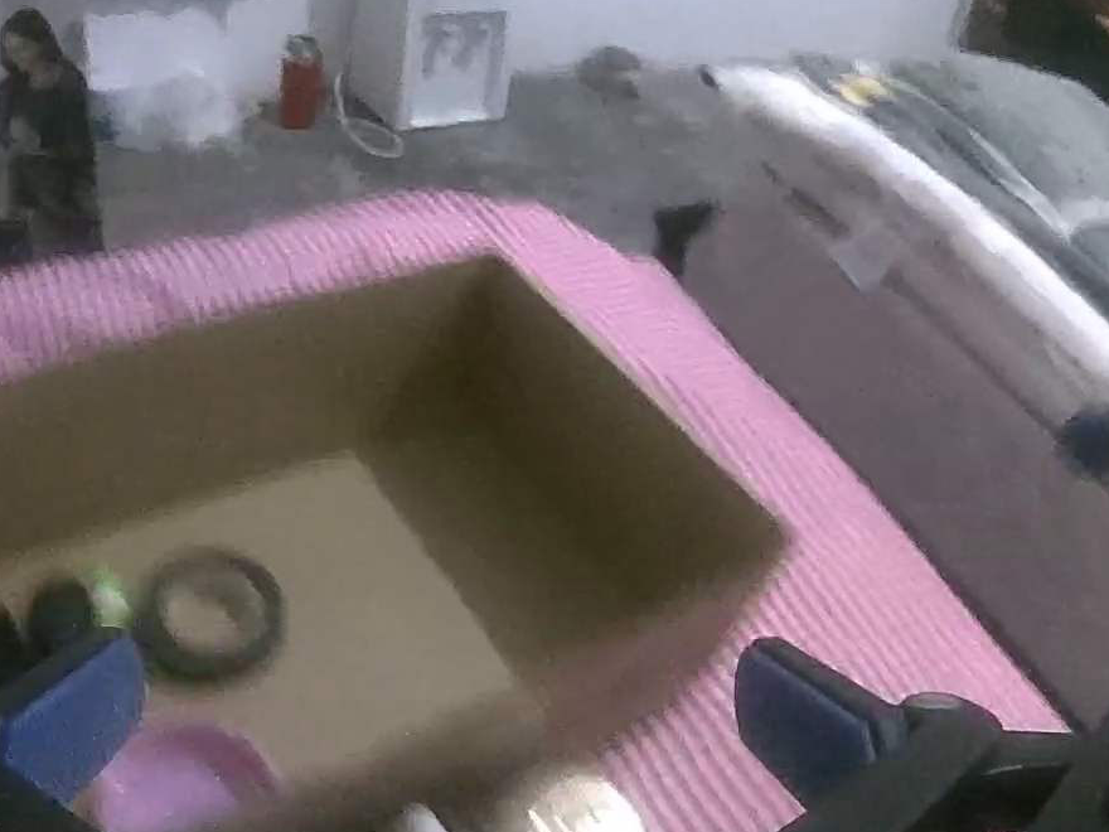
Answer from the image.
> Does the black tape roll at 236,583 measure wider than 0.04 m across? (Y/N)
Y
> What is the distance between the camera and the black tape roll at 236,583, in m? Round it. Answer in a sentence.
Its depth is about 0.43 m.
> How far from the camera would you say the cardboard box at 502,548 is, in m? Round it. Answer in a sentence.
The depth is 0.47 m.
